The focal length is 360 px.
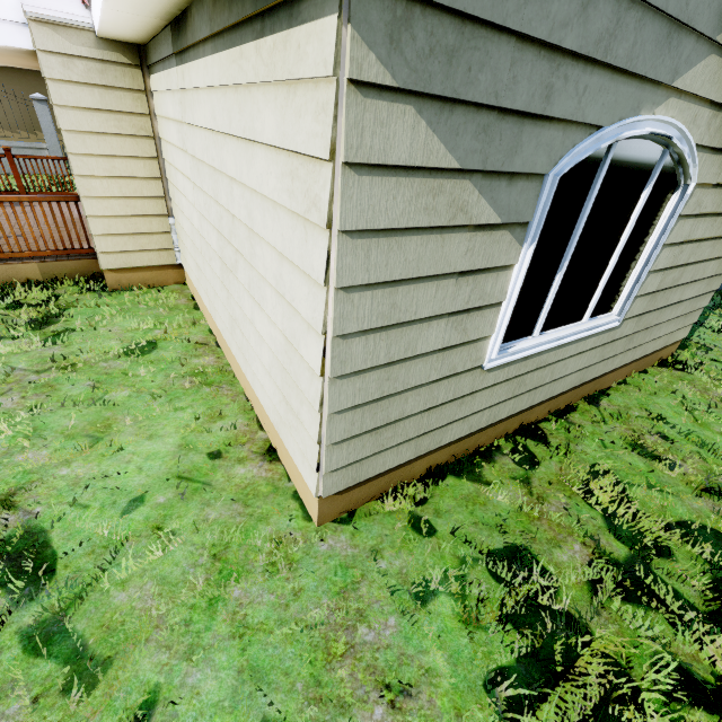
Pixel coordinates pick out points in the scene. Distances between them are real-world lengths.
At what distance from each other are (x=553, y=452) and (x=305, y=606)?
258 centimetres

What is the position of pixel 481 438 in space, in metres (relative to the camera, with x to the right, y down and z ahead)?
(1.12, 0.72, 3.36)

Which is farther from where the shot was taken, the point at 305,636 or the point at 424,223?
the point at 305,636

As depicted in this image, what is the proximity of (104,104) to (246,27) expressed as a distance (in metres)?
4.09

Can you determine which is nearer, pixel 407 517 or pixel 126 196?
pixel 407 517

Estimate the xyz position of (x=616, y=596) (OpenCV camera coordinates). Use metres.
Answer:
(1.72, 1.58, 2.43)

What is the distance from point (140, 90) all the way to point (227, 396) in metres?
4.15

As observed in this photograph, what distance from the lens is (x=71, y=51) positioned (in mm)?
4125

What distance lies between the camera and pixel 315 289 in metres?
1.73

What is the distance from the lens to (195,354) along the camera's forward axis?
14.2 feet

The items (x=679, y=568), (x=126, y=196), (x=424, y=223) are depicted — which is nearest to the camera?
(x=424, y=223)

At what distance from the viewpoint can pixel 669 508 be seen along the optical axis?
122 inches

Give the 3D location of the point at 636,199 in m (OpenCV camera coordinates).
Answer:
(2.08, -1.22, 2.72)

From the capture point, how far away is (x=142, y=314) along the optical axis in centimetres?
504

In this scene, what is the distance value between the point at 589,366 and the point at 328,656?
3.58 metres

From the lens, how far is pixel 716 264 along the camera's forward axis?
4.37m

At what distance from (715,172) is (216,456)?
4892 millimetres

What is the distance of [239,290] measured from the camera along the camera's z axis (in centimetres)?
299

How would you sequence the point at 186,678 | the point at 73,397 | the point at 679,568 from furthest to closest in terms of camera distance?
1. the point at 73,397
2. the point at 679,568
3. the point at 186,678

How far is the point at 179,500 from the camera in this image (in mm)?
2715

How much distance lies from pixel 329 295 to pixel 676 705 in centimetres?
289

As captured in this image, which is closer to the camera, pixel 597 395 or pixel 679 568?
pixel 679 568

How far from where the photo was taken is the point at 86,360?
13.3ft
